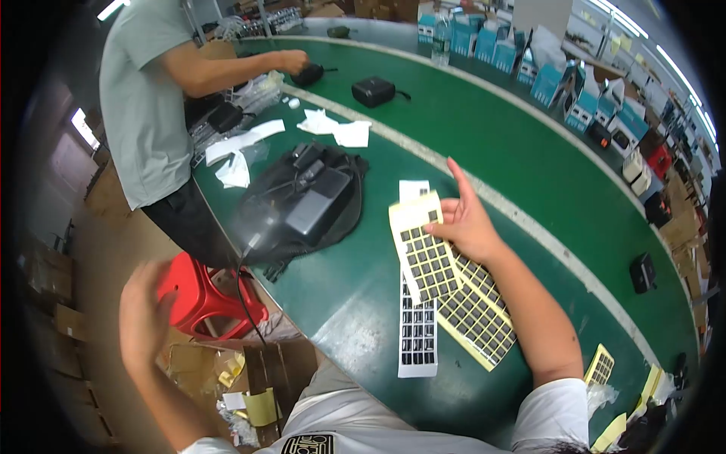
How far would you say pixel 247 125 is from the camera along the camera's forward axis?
0.570m

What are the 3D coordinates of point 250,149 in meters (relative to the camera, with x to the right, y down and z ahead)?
(-0.315, -0.202, 0.525)

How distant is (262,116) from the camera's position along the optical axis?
0.590m

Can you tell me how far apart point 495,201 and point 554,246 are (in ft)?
0.535

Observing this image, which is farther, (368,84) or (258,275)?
(368,84)

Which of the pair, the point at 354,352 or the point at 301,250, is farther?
the point at 301,250

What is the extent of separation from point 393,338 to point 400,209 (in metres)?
0.212

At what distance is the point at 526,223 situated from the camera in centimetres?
38.7

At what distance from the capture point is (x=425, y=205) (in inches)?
15.86

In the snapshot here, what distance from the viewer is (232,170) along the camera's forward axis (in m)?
0.496

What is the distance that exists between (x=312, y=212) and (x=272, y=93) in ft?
1.776

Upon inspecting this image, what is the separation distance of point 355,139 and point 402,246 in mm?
278

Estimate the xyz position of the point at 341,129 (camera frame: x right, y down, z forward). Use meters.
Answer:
(-0.071, -0.231, 0.518)

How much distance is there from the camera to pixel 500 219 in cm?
39.0

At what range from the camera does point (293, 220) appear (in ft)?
1.181

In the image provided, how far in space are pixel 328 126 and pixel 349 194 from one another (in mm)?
224

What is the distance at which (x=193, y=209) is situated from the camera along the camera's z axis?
484 mm

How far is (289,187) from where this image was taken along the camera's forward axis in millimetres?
424

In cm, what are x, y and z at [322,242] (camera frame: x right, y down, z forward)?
(-8.3, 2.6, 39.5)

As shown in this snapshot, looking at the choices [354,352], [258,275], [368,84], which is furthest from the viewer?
[368,84]

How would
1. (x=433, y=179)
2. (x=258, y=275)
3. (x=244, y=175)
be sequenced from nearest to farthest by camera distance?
(x=258, y=275)
(x=433, y=179)
(x=244, y=175)

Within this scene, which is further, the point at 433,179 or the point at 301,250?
the point at 433,179

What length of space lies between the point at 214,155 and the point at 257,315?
792 mm
